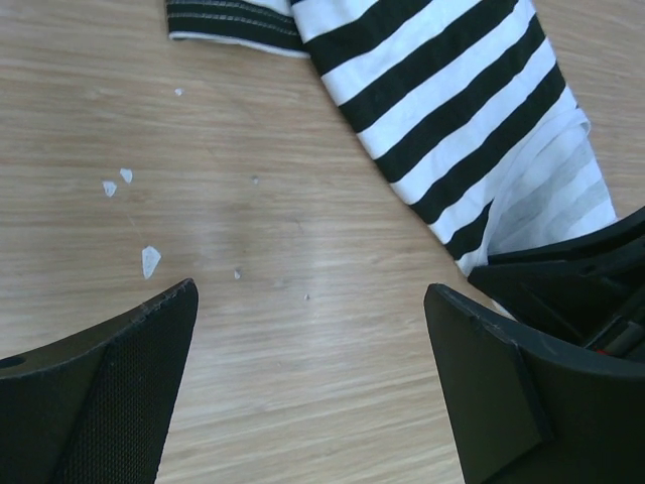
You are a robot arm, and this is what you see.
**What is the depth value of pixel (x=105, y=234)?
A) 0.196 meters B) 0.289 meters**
A) 0.196 meters

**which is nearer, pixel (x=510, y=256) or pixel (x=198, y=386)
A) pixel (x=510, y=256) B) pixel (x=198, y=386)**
B) pixel (x=198, y=386)

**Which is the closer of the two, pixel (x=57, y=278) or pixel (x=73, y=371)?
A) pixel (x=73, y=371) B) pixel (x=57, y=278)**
A) pixel (x=73, y=371)

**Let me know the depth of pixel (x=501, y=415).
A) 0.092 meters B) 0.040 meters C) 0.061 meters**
A) 0.092 meters

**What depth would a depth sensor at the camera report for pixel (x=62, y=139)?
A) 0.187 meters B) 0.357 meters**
A) 0.187 meters

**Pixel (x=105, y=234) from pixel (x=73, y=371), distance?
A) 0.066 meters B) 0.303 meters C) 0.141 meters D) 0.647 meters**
C) 0.141 meters

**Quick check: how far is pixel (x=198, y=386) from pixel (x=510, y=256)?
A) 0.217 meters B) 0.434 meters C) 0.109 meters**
A) 0.217 meters

